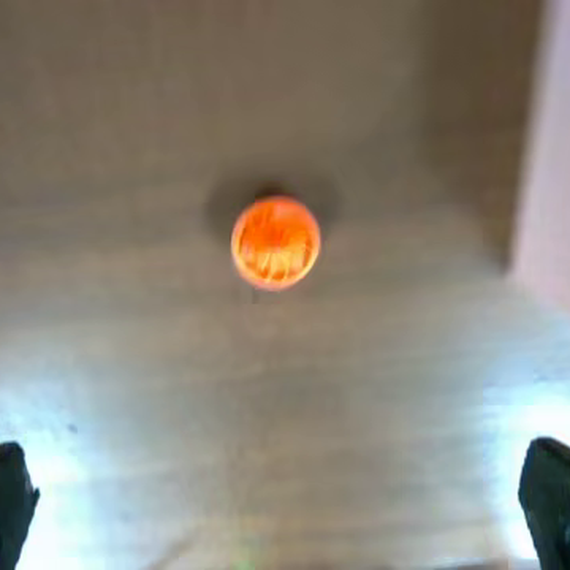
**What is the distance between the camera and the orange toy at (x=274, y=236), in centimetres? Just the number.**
28.3

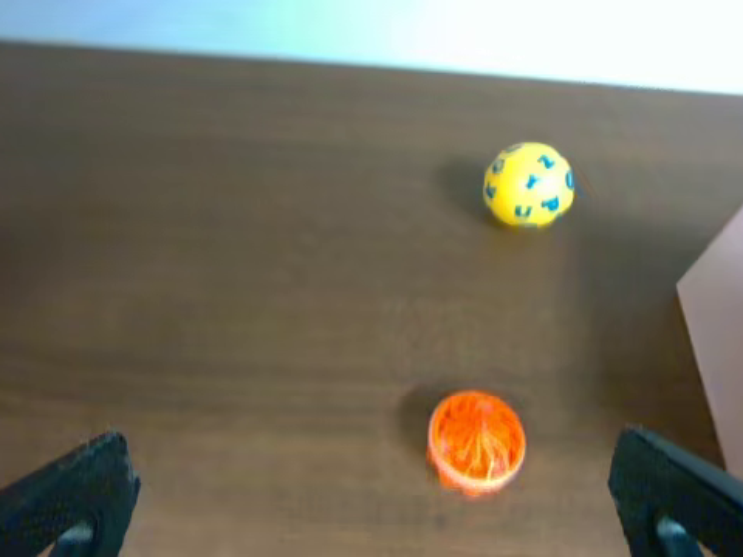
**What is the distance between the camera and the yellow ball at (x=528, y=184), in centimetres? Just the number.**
35.8

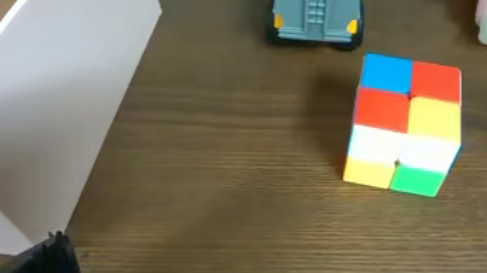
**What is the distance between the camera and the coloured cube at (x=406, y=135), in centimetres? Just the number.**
20.8

